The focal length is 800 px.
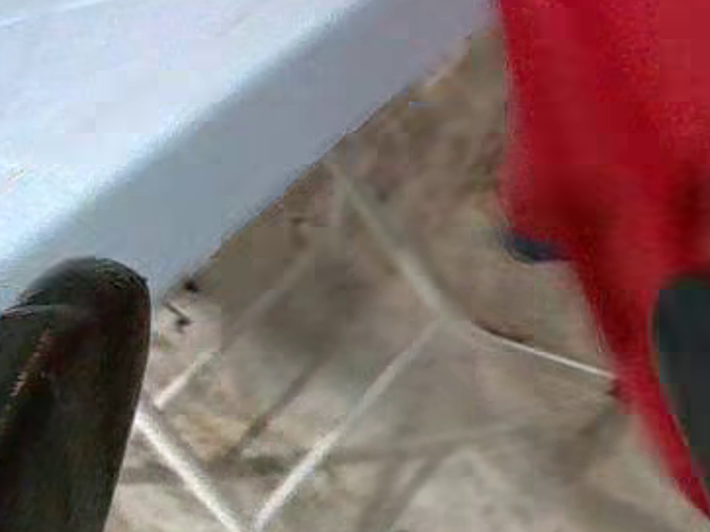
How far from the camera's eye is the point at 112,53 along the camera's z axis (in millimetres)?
279

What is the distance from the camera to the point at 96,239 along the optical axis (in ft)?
0.683

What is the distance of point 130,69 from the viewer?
10.46 inches

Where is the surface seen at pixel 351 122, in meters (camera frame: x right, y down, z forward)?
(-0.001, -0.047, 0.258)

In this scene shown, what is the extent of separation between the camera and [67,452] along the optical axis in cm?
7.3

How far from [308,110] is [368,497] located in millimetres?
736

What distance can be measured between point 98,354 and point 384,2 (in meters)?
0.207

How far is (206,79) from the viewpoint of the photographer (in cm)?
24.6

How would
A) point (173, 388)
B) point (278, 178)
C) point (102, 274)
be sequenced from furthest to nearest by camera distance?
point (173, 388)
point (278, 178)
point (102, 274)

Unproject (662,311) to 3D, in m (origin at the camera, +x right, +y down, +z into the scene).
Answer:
(0.039, 0.006, 0.100)

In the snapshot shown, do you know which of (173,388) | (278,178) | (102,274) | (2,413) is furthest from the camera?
(173,388)

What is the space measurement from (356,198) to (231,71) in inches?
24.03

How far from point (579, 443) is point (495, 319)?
0.202 m

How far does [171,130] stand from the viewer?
0.740 ft

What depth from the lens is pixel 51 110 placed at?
25.8cm

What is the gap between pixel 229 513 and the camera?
77.0 cm

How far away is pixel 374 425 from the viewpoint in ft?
3.184

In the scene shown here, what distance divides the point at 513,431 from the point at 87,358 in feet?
2.923

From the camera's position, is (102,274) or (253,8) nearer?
(102,274)

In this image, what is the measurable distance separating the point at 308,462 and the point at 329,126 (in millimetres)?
693

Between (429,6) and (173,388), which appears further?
(173,388)

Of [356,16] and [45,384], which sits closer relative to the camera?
[45,384]

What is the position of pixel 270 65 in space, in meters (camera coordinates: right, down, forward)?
(-0.026, -0.061, 0.240)
